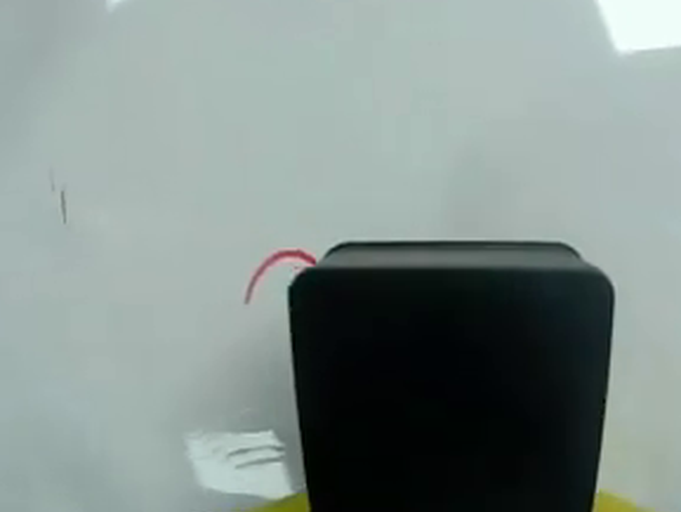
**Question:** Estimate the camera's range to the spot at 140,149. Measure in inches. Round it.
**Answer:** The spot at 140,149 sits about 6 in away.

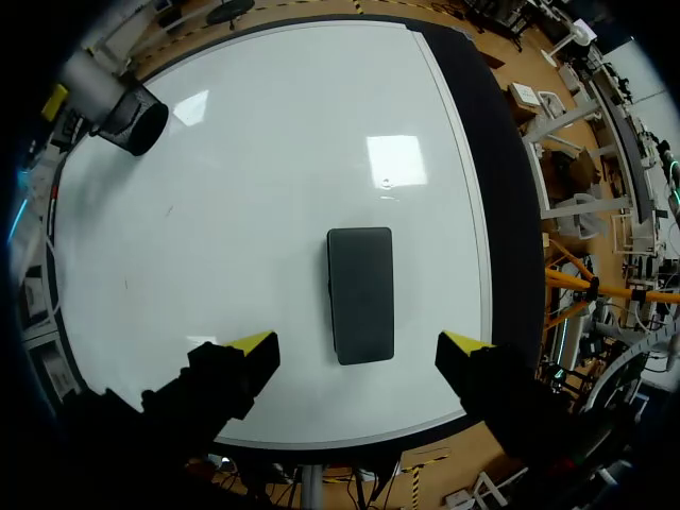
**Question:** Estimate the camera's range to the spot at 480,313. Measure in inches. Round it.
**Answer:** The spot at 480,313 sits about 9 in away.

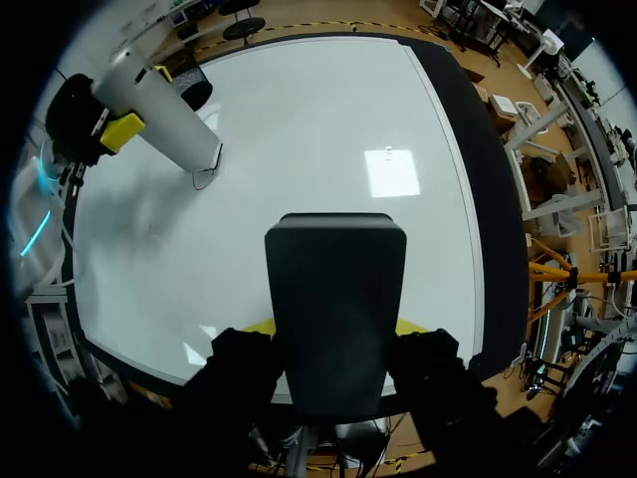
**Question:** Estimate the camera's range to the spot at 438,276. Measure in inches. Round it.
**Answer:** The spot at 438,276 sits about 9 in away.

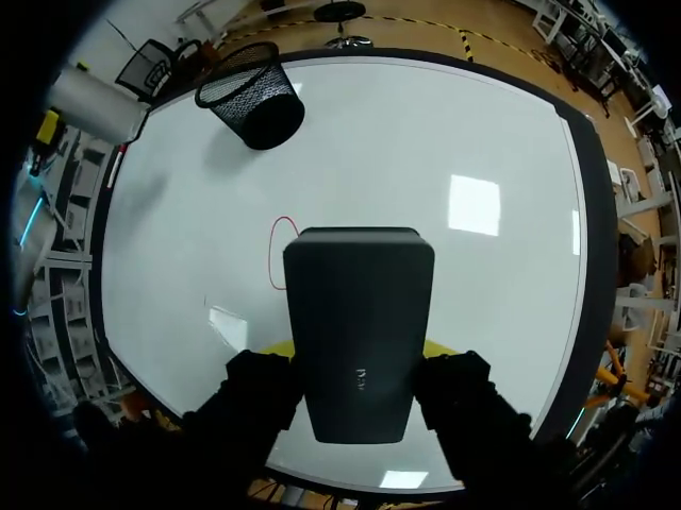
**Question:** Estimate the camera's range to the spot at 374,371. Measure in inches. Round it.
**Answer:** The spot at 374,371 sits about 3 in away.

